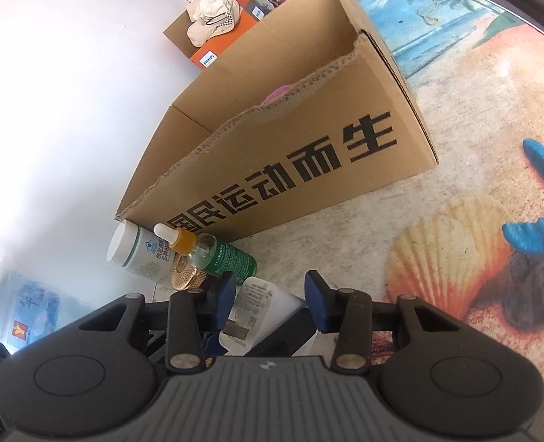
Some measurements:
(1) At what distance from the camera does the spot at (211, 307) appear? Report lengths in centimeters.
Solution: The camera is 9.4 cm from the spot at (211, 307).
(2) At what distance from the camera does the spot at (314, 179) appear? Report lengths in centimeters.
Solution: The camera is 20.0 cm from the spot at (314, 179).
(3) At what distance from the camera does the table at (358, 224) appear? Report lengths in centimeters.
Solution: The camera is 20.4 cm from the table at (358, 224).
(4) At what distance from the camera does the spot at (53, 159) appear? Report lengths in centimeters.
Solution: The camera is 75.6 cm from the spot at (53, 159).
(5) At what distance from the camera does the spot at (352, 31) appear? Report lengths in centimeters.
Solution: The camera is 27.5 cm from the spot at (352, 31).
